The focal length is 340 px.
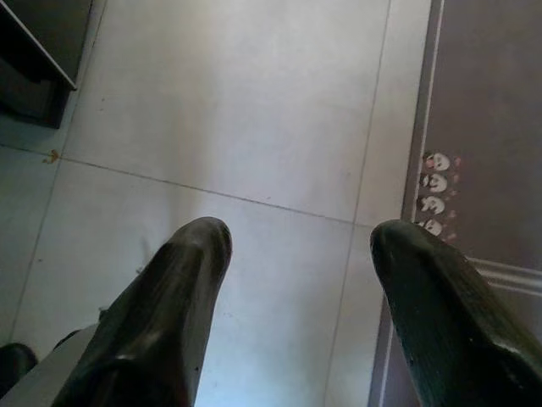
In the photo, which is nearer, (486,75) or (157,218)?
(157,218)

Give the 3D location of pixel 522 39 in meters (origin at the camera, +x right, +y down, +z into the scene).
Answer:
(0.653, -0.417, 0.865)

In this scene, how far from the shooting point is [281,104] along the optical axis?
712 millimetres

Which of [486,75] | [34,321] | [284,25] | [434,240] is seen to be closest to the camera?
[434,240]

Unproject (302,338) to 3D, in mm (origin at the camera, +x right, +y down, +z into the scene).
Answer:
(68, 277, 686)

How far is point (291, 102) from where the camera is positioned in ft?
2.352

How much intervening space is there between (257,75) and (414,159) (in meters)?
0.397

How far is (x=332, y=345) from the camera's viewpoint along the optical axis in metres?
0.698

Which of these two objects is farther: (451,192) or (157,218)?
(451,192)

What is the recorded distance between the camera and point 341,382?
69.6 centimetres

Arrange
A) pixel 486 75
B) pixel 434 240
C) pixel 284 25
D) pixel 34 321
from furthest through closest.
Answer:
pixel 486 75
pixel 284 25
pixel 34 321
pixel 434 240

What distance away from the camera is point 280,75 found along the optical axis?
71.3 centimetres

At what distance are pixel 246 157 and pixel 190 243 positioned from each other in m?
0.619

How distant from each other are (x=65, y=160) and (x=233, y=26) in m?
0.419

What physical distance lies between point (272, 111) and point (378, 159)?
0.258 metres

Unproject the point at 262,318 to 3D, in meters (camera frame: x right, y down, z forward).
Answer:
(-0.012, 0.231, 0.671)

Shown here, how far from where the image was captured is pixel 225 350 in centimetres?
65.0

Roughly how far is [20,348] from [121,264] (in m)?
0.208

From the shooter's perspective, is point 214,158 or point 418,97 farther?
point 418,97

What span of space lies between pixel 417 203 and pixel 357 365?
1.222ft

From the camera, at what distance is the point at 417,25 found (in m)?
0.803

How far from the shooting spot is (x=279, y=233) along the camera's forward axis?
0.694 meters

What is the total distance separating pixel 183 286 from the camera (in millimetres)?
64
